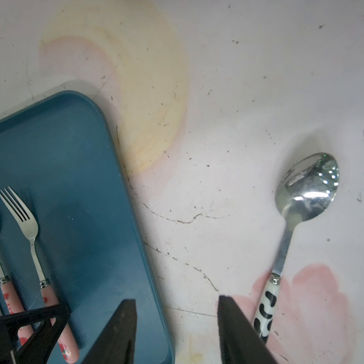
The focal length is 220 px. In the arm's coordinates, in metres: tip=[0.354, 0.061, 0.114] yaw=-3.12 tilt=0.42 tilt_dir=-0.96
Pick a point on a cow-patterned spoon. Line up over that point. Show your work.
Cow-patterned spoon: at (305, 186)
Going straight down, the gripper lands at: (203, 234)
Gap right in the picture ≈ 0.071 m
Gap up in the picture ≈ 0.043 m
Picture right, in the arm's axes = (cos(yaw), sin(yaw)) = (cos(-3.12), sin(-3.12)) = (-1.000, -0.022)
Picture up, in the arm's axes = (-sin(yaw), cos(yaw)) = (0.022, -1.000)
Move = gap right · picture right + gap up · picture up = 0.071 · (-1.000, -0.022) + 0.043 · (0.022, -1.000) = (-0.070, -0.045) m
Goal = tip + move = (0.354, 0.061) + (-0.070, -0.045) = (0.284, 0.016) m
Length of the move = √((-0.070)² + (-0.045)²) = 0.083 m
Lined up before the move (within 0.02 m)? 0.083 ≥ 0.02, so no
